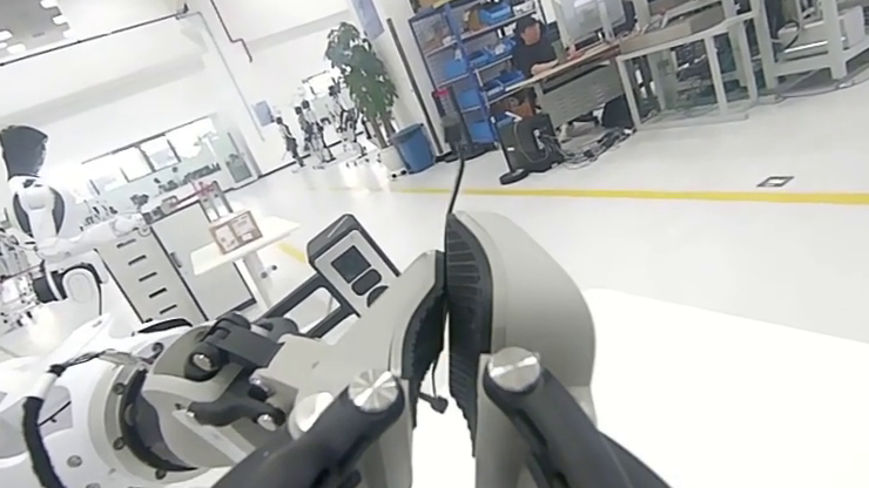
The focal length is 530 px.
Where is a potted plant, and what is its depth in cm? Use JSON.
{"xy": [361, 69], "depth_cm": 515.2}
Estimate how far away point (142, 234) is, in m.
3.277
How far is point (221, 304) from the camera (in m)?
3.467
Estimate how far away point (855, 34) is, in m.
3.323
